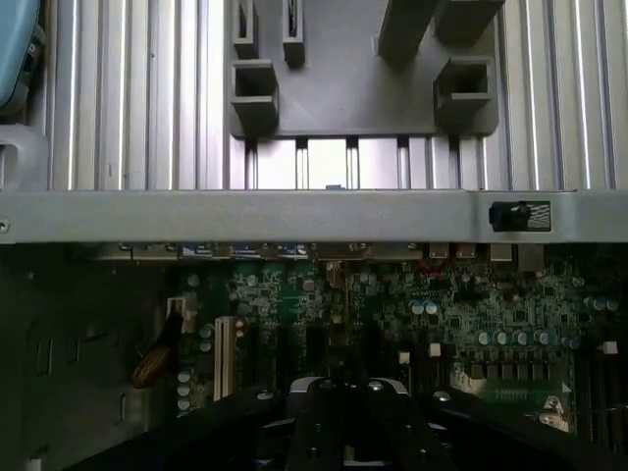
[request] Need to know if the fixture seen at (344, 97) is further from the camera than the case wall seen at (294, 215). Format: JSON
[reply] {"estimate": true}
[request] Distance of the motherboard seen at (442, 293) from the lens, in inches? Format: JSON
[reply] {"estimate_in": 10.6}
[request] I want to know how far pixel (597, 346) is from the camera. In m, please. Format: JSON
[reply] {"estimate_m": 0.256}
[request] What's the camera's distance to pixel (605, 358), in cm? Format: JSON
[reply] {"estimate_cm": 25.8}
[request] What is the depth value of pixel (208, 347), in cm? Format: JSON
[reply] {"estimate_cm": 26.4}
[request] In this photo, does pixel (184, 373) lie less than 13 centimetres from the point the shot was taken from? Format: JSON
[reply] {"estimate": false}
